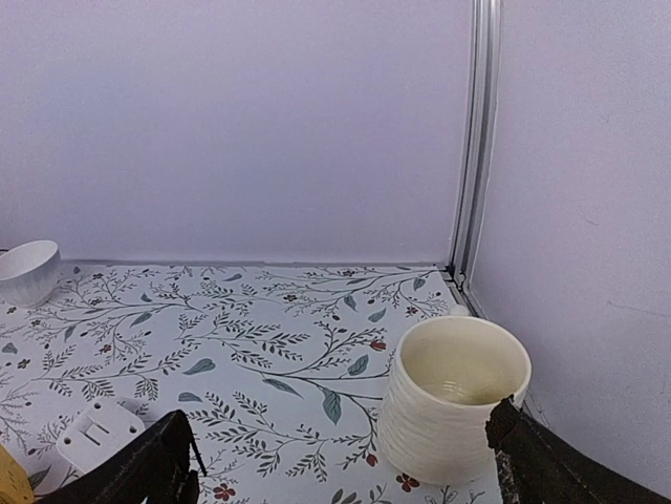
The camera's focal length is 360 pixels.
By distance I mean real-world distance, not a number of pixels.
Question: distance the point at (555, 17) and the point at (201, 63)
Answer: approximately 0.410 m

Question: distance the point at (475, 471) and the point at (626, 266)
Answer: approximately 0.184 m

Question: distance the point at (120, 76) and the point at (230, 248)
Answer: approximately 0.299 m

